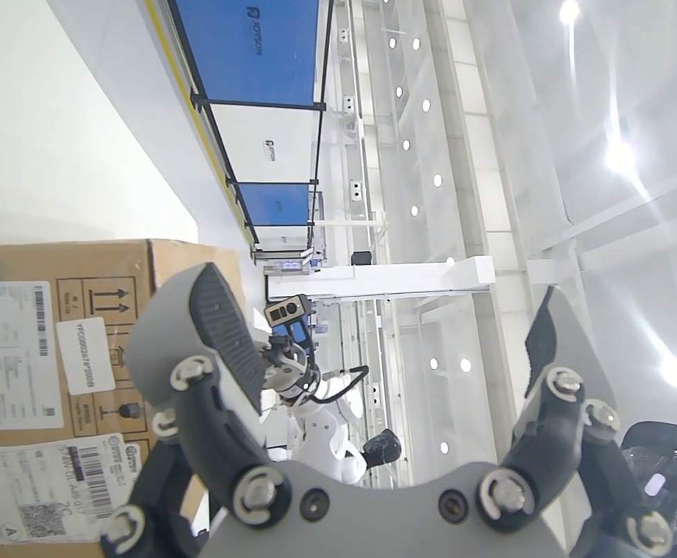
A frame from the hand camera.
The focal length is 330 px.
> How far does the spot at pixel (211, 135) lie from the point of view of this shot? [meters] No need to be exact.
Its depth is about 3.4 m.
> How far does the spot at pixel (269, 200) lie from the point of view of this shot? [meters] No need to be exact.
Its depth is about 4.6 m.
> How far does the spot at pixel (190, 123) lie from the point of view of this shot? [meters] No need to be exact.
Its depth is about 2.9 m.
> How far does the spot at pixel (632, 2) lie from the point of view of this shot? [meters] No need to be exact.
Its depth is about 3.0 m.
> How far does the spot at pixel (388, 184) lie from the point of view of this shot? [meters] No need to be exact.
Its depth is about 7.3 m.
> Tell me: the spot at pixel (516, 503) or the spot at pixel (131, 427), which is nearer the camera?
The spot at pixel (516, 503), it seems.
